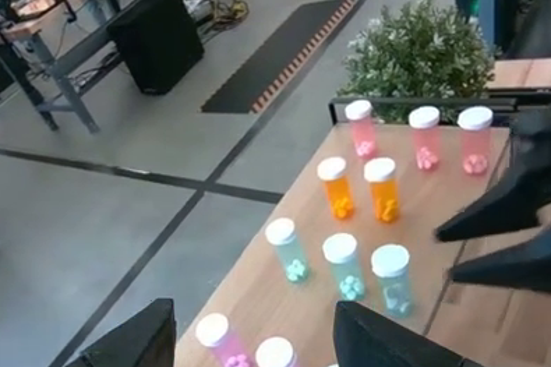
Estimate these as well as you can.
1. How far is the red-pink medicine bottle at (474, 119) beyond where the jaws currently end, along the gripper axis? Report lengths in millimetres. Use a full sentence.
Moving straight along its axis, the tool tip reaches the level of the red-pink medicine bottle at (474, 119) after 321 mm.
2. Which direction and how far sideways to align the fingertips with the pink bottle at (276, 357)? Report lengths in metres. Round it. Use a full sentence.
The side-to-side move that centers the gripper on the pink bottle at (276, 357) is 0.03 m right.
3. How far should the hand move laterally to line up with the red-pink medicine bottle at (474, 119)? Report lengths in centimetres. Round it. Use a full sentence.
For the fingers to line up with the red-pink medicine bottle at (474, 119), the hand should shift 22 cm right.
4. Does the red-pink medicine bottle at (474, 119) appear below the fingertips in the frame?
No.
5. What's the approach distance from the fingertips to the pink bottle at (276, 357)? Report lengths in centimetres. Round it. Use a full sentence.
The forward offset of the pink bottle at (276, 357) from the gripper's fingertips along the gripper's pointing direction is 17 cm.
